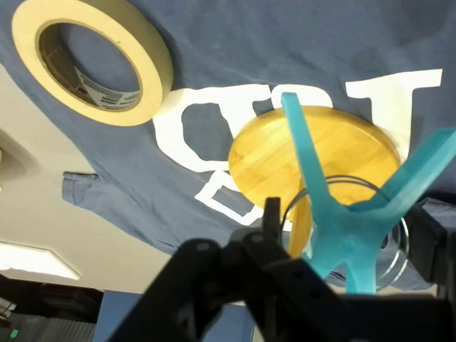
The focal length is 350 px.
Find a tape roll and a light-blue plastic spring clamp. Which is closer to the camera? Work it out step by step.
Tape roll: pixel (110, 17), depth ≈ 23.0 cm
Light-blue plastic spring clamp: pixel (353, 227), depth ≈ 14.8 cm
Comparison: 14.8 < 23.0
Answer: light-blue plastic spring clamp
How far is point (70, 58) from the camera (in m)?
0.30
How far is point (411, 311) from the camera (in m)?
0.09
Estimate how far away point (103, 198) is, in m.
0.46
